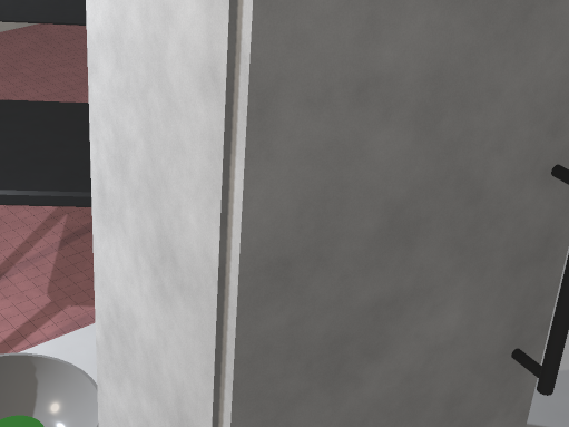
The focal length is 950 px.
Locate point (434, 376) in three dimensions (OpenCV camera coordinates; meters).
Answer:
(0.096, 0.104, 0.605)

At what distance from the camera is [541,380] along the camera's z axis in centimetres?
61.9

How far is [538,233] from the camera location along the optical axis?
0.597 metres

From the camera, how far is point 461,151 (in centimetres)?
52.4

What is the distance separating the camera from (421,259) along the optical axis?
547 mm

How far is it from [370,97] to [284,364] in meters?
0.156

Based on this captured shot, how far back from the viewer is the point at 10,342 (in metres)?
2.015

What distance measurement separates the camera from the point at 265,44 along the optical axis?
0.423 metres

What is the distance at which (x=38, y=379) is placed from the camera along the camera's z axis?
32.94 inches

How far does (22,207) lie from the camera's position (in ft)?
8.297

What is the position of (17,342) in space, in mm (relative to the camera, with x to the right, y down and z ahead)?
(-565, 273, 2017)

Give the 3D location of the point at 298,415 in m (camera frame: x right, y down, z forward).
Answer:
(0.008, 0.117, 0.550)

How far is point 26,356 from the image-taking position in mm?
836
